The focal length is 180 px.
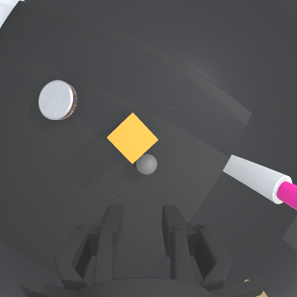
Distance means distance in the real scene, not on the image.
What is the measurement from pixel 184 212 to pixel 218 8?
4.480 ft

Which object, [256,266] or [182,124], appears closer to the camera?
[182,124]

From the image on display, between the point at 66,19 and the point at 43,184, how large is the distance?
41.7 cm

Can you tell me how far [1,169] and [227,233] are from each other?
4.806 ft

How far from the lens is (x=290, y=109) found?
107.8cm

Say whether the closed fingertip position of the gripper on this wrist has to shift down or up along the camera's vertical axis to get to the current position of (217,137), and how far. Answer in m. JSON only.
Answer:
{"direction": "up", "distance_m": 0.077}

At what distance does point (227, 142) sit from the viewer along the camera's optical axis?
390 mm

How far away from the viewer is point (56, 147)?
368 mm

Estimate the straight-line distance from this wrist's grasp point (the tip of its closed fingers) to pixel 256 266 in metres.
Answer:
2.02

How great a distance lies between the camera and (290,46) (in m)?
1.00

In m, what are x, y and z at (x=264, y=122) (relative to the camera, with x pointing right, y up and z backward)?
(0.835, 0.190, -1.077)

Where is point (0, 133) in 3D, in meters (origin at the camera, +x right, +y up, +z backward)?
(-0.394, 0.040, -0.351)

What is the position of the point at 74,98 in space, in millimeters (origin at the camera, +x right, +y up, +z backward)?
(-154, 105, -338)

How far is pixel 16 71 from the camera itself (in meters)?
0.33

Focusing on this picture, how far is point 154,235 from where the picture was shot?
415 mm

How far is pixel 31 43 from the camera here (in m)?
0.32

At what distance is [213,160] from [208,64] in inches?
34.01

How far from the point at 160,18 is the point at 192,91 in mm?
917

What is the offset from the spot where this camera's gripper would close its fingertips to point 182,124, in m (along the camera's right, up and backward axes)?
(0.079, 0.106, -0.252)

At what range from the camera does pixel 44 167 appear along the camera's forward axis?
0.37m

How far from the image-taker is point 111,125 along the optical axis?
36.9 cm

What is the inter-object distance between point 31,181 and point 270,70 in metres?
1.55

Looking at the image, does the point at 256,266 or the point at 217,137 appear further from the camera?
the point at 256,266
